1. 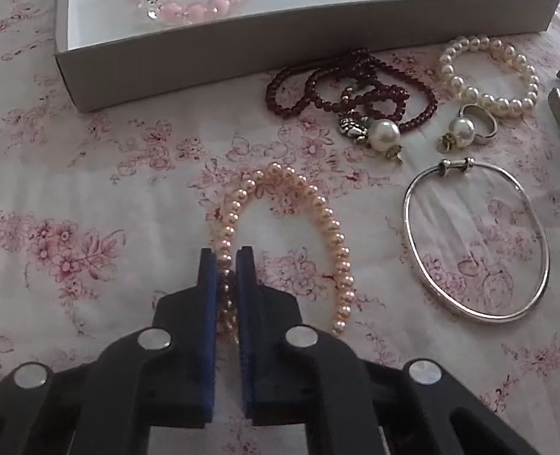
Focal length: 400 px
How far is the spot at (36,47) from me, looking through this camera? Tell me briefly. Depth: 17.4 cm.
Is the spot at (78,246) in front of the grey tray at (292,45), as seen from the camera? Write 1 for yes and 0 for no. 1
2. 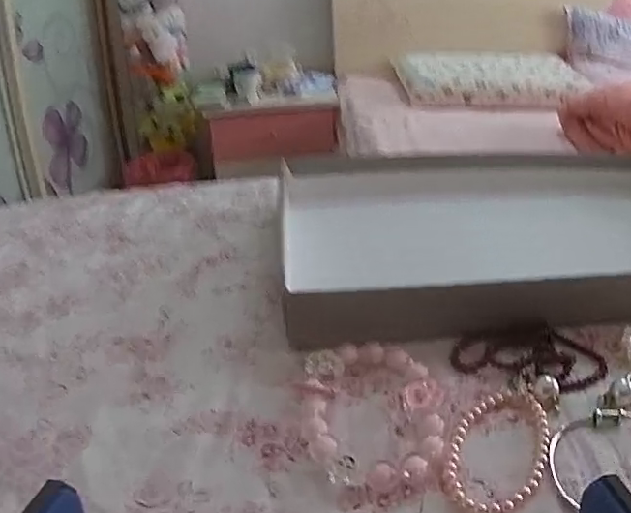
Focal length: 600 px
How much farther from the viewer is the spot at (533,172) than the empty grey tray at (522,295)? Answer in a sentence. It's 18.5 cm deeper.
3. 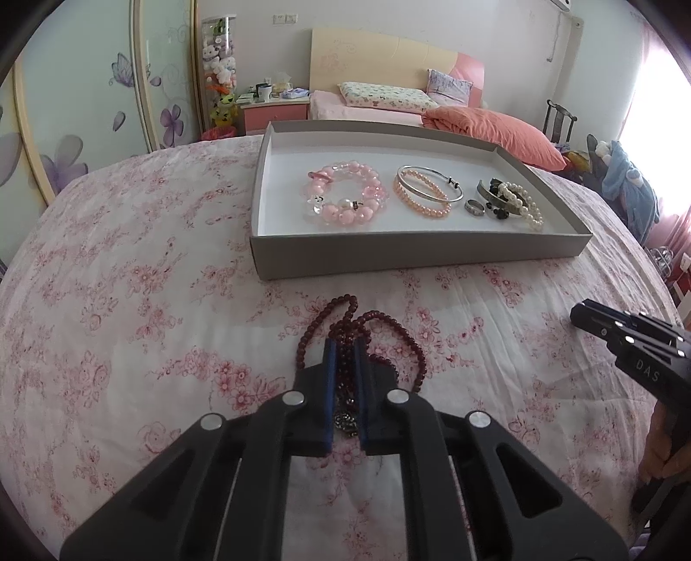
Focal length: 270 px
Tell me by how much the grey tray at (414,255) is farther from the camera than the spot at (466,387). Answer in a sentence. I'd say 3.6 cm.
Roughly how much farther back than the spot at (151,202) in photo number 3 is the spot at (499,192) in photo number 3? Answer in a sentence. The spot at (499,192) in photo number 3 is farther by 4.2 cm.
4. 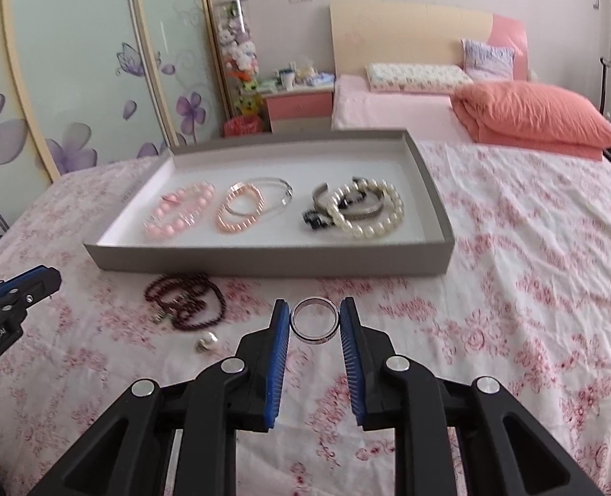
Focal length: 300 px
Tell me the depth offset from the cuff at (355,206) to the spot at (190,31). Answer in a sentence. Depth difference is 119.7 cm.
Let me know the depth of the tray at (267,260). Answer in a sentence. The tray at (267,260) sits about 20.7 cm away.
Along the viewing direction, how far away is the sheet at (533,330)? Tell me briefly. About 15.4 cm from the camera.
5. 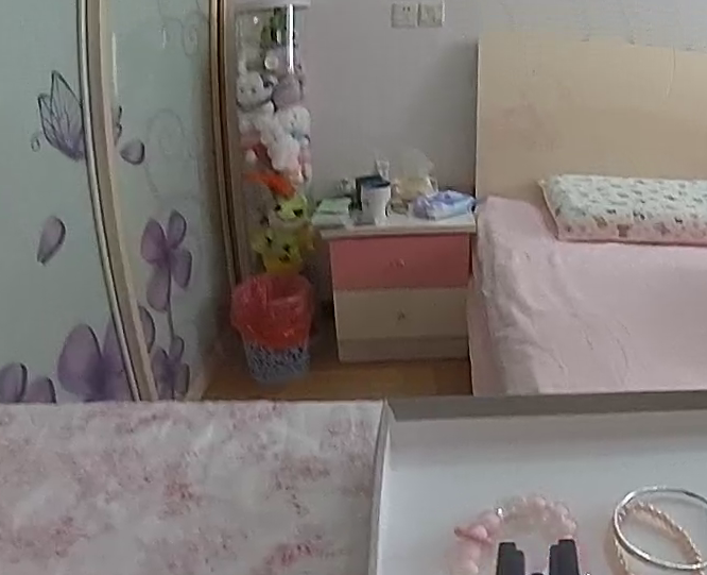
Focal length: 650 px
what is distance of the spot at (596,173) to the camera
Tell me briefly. About 207.1 cm from the camera.
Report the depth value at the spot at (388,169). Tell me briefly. About 224.7 cm.
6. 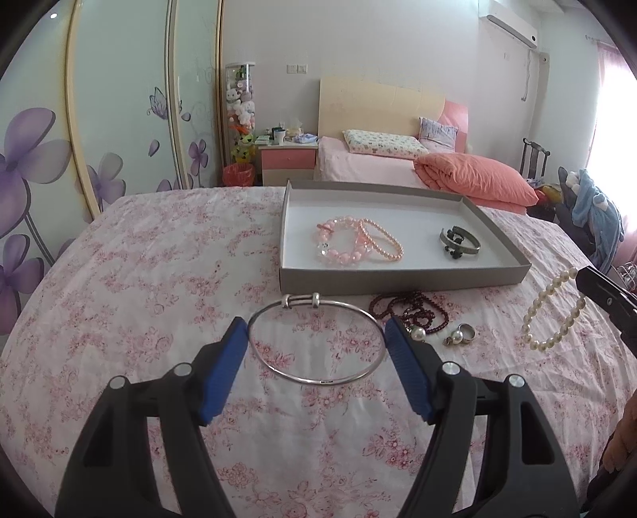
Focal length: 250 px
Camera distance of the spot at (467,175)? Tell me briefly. Estimated at 101.2 cm.
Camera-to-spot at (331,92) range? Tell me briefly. Looks like 170.4 cm.
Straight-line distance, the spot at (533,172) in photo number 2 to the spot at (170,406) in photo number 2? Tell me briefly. Approximately 35.8 cm.
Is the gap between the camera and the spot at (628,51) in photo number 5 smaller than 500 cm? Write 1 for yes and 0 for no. 1
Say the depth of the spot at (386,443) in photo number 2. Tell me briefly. Depth: 24.4 cm.
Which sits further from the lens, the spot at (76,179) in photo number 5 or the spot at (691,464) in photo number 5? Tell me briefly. Probably the spot at (76,179) in photo number 5.
